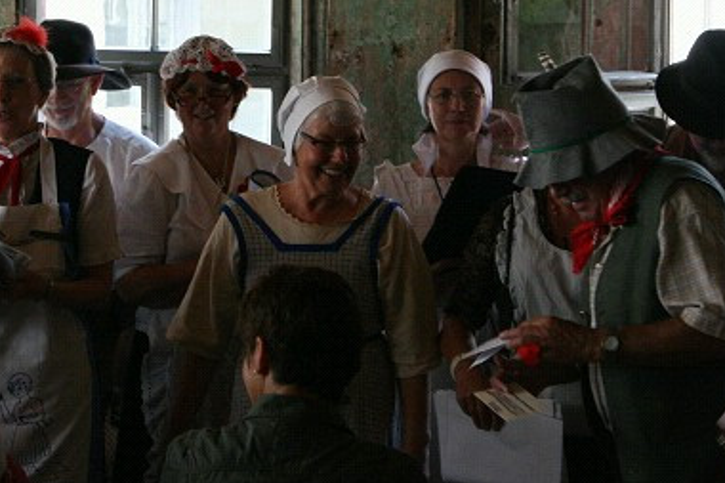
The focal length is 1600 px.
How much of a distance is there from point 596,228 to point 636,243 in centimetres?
10

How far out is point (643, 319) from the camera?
3.10 meters

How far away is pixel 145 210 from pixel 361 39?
6.45ft

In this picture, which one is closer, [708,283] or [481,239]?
[708,283]

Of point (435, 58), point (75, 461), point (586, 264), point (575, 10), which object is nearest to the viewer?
point (586, 264)

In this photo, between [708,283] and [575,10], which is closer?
[708,283]

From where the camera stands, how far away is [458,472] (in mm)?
3628

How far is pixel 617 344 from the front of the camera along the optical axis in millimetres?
3048

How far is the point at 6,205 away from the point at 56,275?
8.1 inches

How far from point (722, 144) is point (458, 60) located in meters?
0.91

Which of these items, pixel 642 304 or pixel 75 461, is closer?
pixel 642 304

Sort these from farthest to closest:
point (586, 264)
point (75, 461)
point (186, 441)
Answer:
point (75, 461) → point (586, 264) → point (186, 441)

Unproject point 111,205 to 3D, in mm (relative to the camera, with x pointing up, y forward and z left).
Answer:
(89, 3945, 618)

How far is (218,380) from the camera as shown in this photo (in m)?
3.97

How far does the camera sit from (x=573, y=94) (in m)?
3.11

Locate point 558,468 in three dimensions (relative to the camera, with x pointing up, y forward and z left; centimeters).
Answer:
(-49, 348, -42)

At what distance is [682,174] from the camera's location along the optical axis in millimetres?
3073

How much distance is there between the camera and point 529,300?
3.51m

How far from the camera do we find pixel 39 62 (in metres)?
3.90

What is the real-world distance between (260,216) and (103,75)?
164 cm

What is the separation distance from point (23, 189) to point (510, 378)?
130cm

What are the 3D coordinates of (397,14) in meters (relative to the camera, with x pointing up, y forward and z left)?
(0.86, 6.08, -0.13)

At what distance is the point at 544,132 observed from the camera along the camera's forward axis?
10.3ft
